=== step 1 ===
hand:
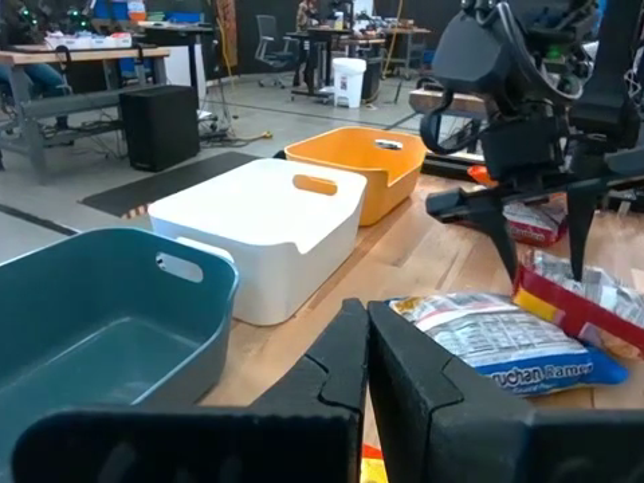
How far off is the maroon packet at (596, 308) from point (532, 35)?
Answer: 219 millimetres or so.
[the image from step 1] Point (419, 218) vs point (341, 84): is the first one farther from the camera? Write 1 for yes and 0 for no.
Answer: 0
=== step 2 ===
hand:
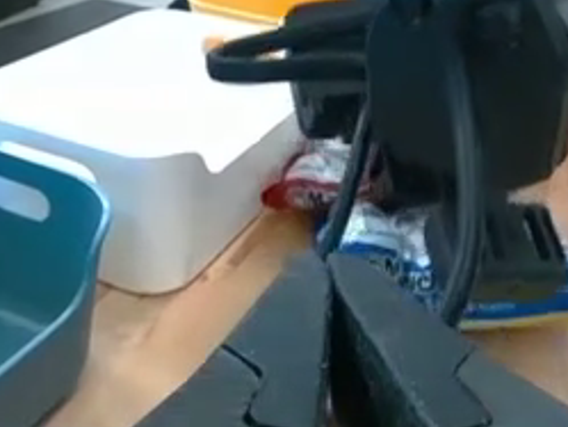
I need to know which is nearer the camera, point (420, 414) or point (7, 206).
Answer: point (420, 414)
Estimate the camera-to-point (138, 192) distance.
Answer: Close to 330 millimetres.
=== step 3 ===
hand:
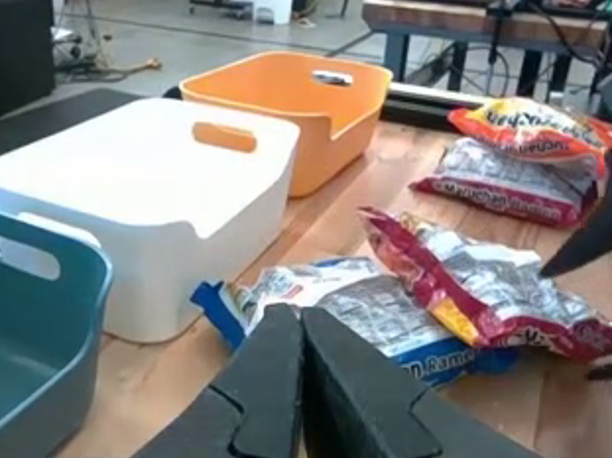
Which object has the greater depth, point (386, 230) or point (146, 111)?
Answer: Point (146, 111) is the farther one.
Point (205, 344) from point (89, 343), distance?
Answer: It comes to 106 millimetres.
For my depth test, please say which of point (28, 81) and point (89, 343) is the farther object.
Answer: Point (28, 81), it's more distant.
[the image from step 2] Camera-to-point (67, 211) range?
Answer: 303 millimetres from the camera.
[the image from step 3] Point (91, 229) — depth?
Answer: Its depth is about 327 millimetres.
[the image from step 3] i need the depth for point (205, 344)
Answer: Somewhere near 359 millimetres.
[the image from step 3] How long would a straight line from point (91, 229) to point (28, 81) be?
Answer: That's roughly 3608 millimetres.
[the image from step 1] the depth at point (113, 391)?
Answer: Estimated at 292 millimetres.
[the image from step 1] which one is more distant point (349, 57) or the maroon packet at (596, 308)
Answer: The more distant is point (349, 57).
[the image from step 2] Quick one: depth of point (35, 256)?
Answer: About 323 millimetres from the camera.
